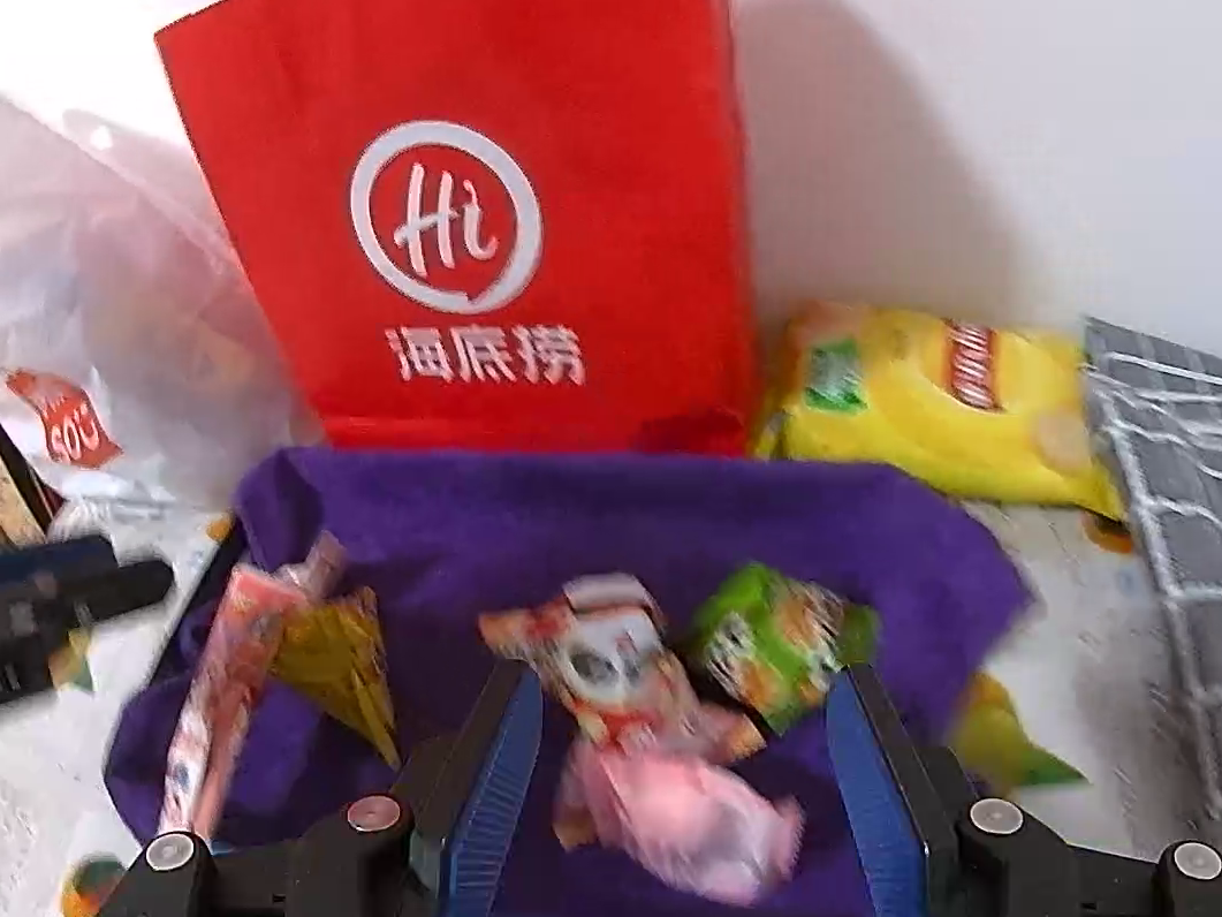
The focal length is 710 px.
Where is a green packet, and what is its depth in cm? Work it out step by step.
Pixel: (769, 642)
Opposite edges: (742, 706), (814, 584)
Span in pixels = sqrt((814 - 742)^2 + (706 - 584)^2) = 142 px
True span: about 5.1 cm
Distance = focal length * true span / span in pixels = 710 * 5.1 / 142 = 25.5 cm
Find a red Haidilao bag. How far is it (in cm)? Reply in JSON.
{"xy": [469, 137], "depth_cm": 22.1}
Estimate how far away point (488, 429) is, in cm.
32.7
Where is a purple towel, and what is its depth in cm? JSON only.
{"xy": [449, 538], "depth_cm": 33.7}
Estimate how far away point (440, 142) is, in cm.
22.3
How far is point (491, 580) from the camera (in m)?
0.319
